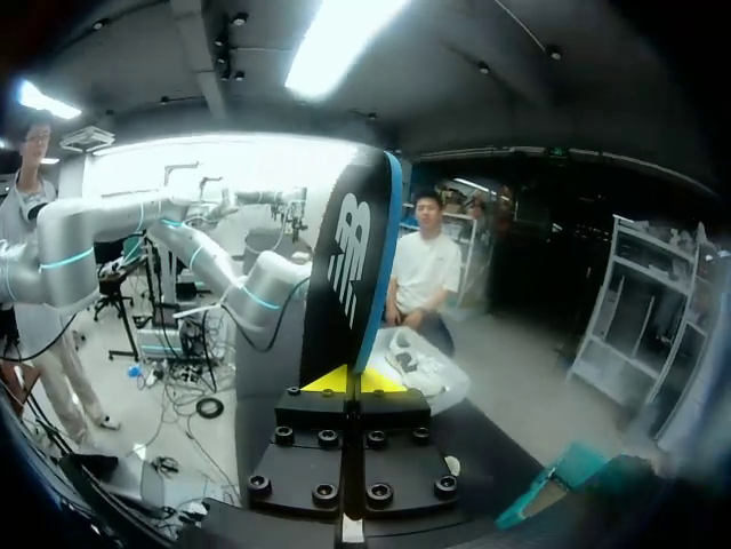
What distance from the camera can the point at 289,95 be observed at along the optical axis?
10.923 ft

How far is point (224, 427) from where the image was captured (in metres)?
1.101

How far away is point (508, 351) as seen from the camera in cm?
241.4

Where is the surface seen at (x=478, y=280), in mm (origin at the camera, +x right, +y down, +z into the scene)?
(1833, 54, 3369)

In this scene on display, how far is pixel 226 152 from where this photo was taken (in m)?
3.617

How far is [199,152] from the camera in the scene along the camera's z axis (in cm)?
336.3

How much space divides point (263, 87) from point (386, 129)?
2.804m

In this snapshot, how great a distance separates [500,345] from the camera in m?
2.546

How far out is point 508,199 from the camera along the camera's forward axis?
2.887 meters

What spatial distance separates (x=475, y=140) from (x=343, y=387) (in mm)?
4274

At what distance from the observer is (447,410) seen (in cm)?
63.0

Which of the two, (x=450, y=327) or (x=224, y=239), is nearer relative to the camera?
(x=450, y=327)

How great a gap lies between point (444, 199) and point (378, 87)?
7.072 feet

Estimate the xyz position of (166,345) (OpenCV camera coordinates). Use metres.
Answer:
(-1.523, 0.545, 1.416)

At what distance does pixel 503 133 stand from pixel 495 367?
3.224 m

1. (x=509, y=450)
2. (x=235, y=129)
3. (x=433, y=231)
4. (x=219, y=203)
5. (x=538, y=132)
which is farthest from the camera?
(x=235, y=129)

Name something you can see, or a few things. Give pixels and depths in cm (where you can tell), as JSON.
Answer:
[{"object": "insole", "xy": [354, 263]}, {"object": "shoe", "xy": [418, 360], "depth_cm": 75.2}]

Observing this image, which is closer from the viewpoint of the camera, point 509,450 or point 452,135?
point 509,450
